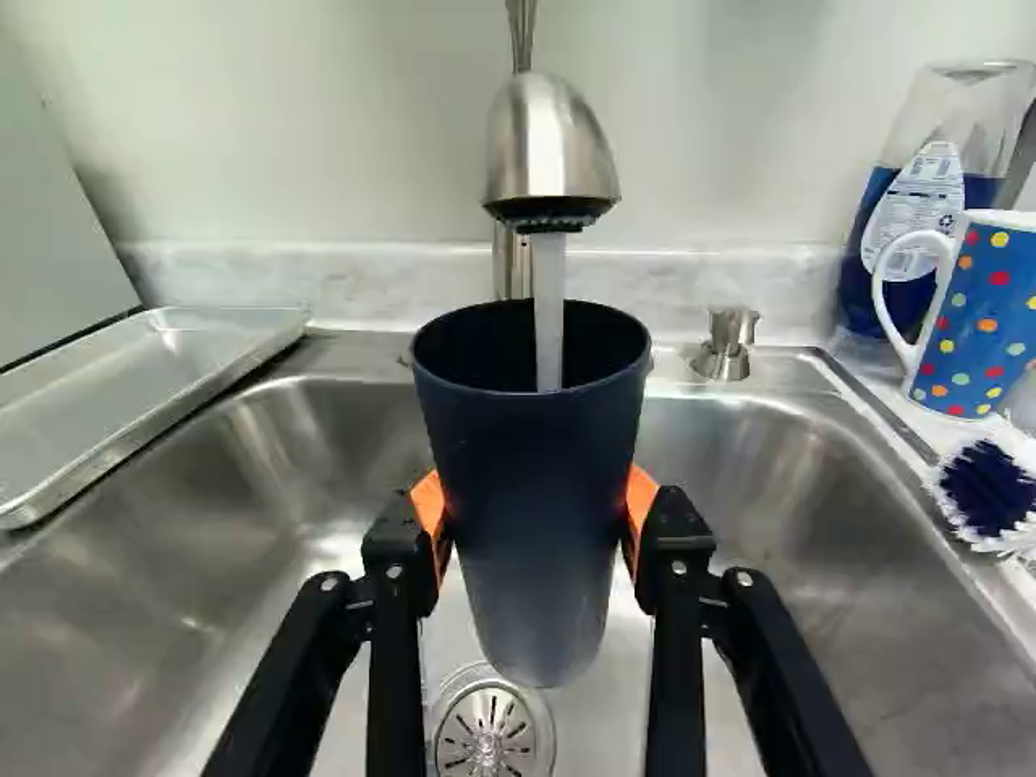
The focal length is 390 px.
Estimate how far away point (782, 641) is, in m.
0.10
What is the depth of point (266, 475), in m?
0.38
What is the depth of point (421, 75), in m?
0.36
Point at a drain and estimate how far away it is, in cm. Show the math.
Location: (489, 738)
Edges: (434, 718), (552, 718)
Size in pixels = 552 − 434 = 118 px
Real size ≈ 10.2 cm
Distance = focal length × real size / size in pixels = 390 × 10.2 / 118 = 33.7 cm
